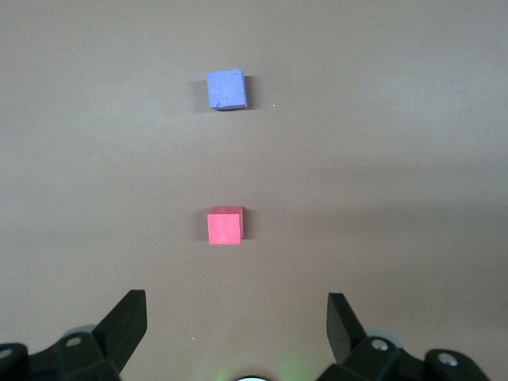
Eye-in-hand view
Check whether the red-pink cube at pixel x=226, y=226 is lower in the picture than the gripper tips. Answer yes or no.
no
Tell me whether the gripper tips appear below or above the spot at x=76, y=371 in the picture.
above
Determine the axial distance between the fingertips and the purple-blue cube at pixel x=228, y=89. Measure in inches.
15.0
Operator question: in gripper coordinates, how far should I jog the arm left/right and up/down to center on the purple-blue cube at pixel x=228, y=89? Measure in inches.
1.5 to the left / 8.2 up
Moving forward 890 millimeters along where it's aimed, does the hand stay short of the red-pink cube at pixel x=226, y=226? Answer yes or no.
no
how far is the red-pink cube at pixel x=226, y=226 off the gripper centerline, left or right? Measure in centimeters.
4.6 to the left
